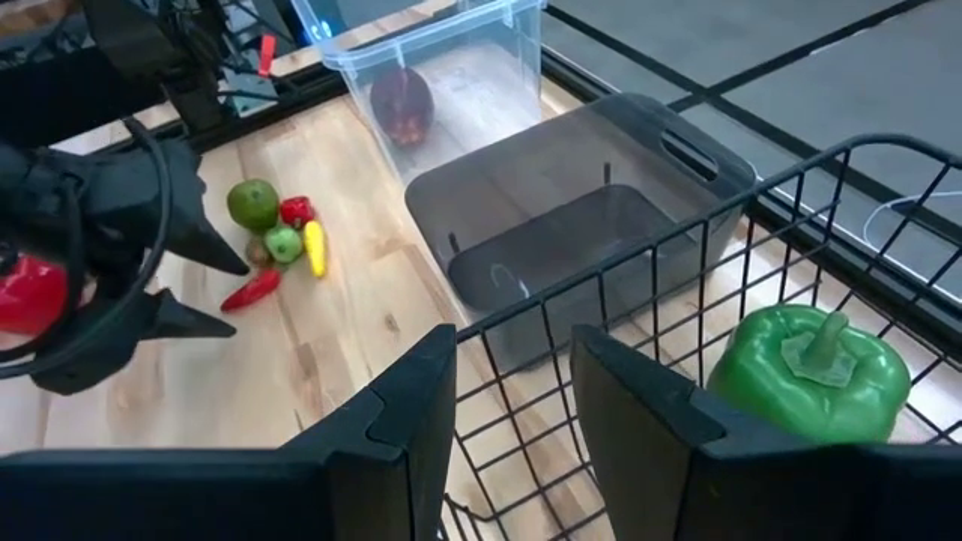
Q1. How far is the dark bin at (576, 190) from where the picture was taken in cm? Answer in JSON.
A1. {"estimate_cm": 40.9}

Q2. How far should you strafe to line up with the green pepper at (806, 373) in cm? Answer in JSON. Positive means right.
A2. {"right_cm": 13.3}

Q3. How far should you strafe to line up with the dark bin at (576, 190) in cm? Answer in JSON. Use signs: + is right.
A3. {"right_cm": 7.1}

